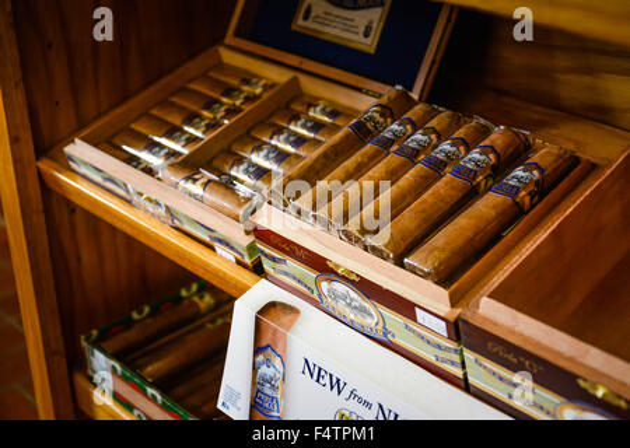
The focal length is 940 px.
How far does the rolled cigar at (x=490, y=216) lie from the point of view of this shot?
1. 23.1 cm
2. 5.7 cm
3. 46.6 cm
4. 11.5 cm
3.

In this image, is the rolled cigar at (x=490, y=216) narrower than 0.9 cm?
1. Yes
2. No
2.

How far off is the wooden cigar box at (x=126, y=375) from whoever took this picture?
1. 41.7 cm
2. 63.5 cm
2.

